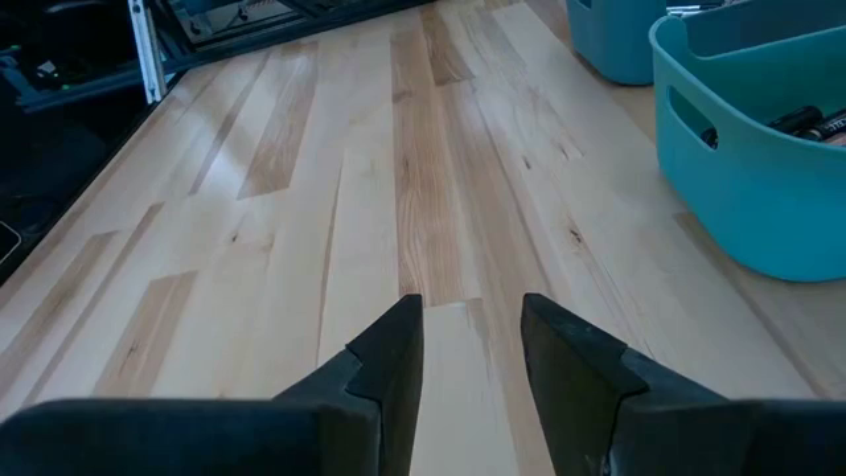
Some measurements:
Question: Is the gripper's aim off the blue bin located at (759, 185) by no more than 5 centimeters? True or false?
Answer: False.

